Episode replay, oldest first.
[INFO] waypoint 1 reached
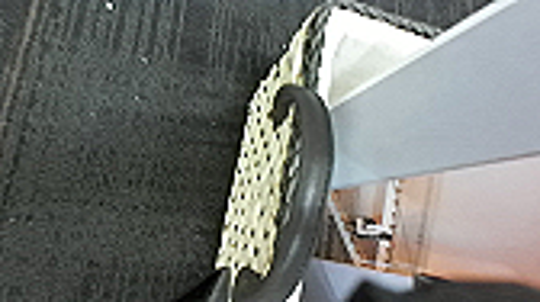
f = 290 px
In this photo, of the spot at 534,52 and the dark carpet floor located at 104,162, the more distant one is the dark carpet floor located at 104,162.
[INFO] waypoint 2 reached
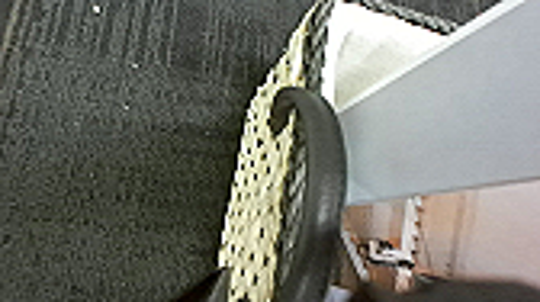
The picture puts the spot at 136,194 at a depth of 11 in.
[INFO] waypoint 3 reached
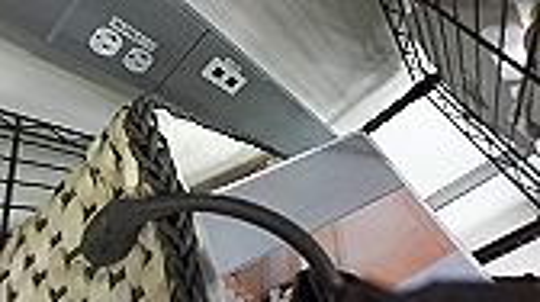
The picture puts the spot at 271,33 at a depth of 18 in.
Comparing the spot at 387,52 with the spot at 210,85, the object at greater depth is the spot at 387,52.
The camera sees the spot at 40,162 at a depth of 19 in.
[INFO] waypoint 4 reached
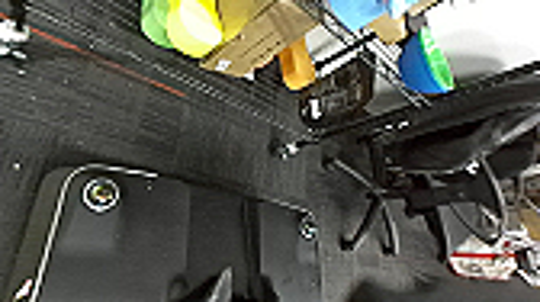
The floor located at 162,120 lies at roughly 36 in from the camera.
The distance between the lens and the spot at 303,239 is 31 in.
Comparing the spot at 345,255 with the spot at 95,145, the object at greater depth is the spot at 345,255.
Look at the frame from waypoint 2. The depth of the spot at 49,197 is 10 in.
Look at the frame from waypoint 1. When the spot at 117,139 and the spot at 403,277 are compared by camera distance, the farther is the spot at 117,139.
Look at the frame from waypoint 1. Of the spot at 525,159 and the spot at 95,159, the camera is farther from the spot at 95,159.
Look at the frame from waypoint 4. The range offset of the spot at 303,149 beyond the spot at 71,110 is 25 in.
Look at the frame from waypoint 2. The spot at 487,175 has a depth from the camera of 4 in.
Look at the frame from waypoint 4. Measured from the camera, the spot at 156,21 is 26 in away.
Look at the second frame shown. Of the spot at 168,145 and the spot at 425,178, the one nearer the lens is the spot at 425,178.
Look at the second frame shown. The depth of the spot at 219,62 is 13 in.
